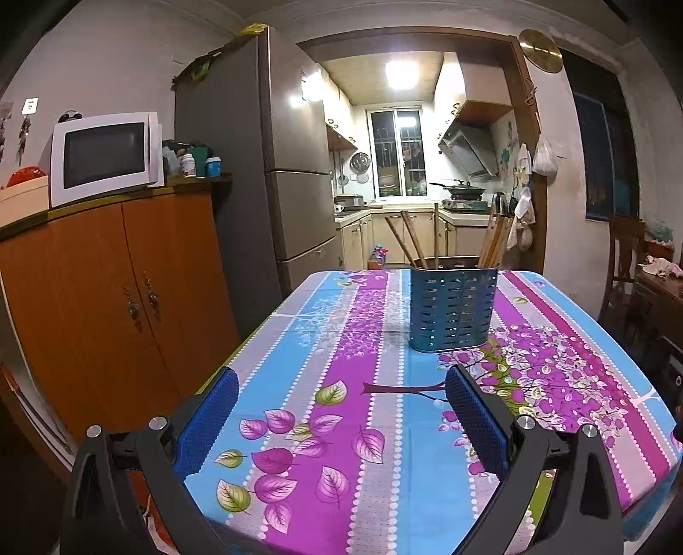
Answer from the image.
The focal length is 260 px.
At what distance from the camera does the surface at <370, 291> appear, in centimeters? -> 68.9 cm.
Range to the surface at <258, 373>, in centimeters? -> 40.0 cm.
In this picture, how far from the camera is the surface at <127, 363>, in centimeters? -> 54.7 cm.
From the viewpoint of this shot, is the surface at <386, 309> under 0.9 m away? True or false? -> True.
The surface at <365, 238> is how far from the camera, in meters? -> 2.734 m.
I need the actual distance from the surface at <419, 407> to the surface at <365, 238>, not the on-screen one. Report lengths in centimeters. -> 253.6 cm.
